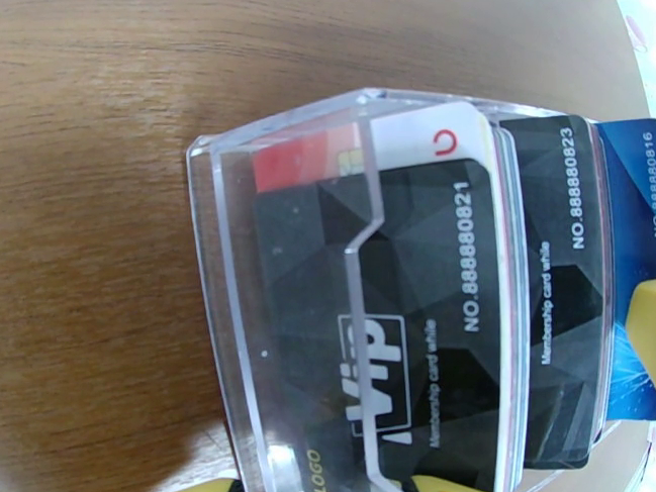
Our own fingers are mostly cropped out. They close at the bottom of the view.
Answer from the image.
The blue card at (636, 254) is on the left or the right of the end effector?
Pretty sure it's right.
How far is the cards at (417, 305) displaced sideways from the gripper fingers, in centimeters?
Roughly 1.3 cm right for the cards at (417, 305).
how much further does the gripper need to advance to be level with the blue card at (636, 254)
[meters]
Roughly 0.029 m.
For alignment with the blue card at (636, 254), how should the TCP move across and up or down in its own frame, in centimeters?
Shift 8.3 cm right and 4.7 cm up.
